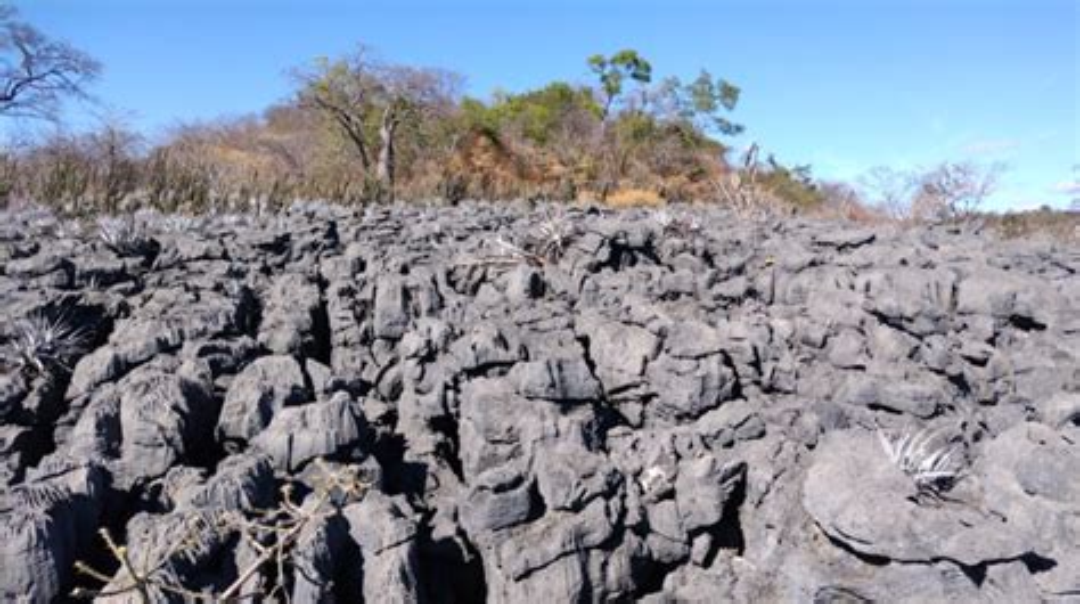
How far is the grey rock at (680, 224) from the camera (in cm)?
587.1
